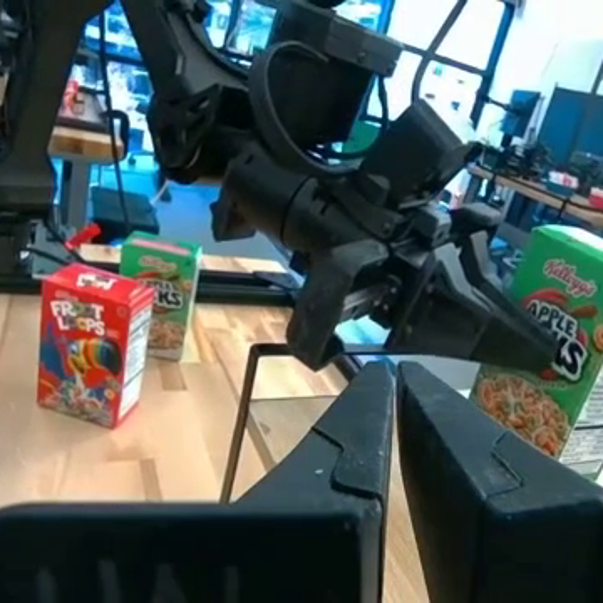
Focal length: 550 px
With pixel columns counted from the left edge, is the red box at (96, 302)'s column minus the centre column positive or negative?
A) positive
B) negative
B
I want a half-size crop that excludes the red box at (96, 302). Which half do I discard, right or left?
A) right
B) left
B
